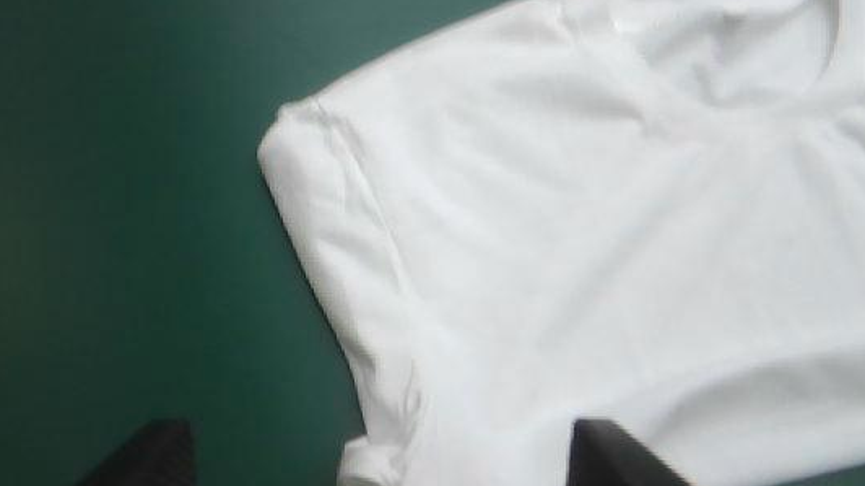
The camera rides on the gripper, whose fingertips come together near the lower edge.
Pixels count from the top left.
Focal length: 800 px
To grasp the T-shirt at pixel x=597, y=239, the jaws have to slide right.
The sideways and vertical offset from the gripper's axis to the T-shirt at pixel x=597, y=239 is 0.114 m to the right and 0.064 m down.
